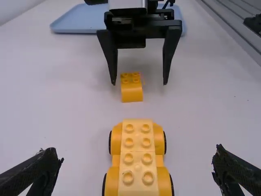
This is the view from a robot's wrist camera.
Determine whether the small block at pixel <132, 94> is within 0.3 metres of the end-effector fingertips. yes
